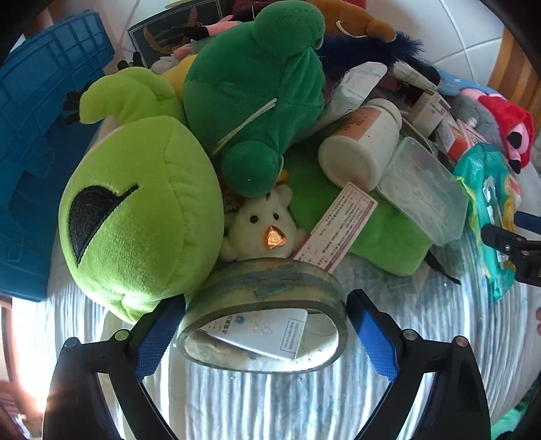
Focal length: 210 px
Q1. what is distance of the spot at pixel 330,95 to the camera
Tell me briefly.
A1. The camera sees the spot at pixel 330,95 at a depth of 4.5 in.

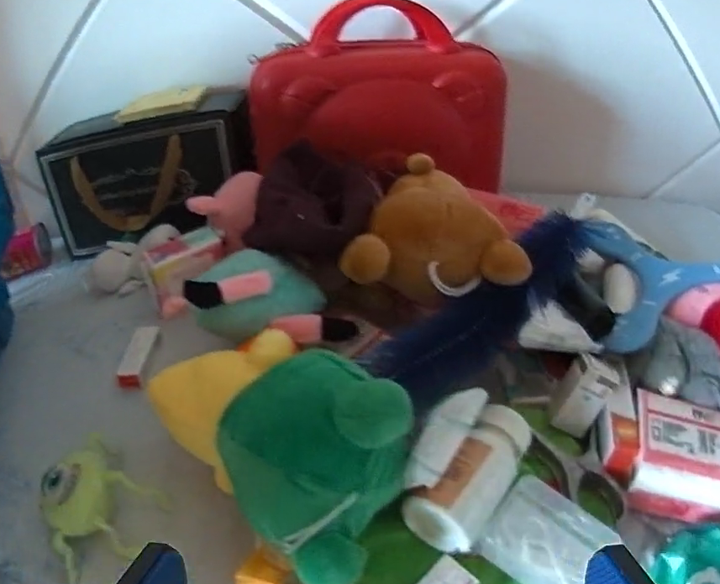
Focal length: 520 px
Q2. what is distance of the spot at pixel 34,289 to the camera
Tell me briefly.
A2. The camera sees the spot at pixel 34,289 at a depth of 25.0 in.

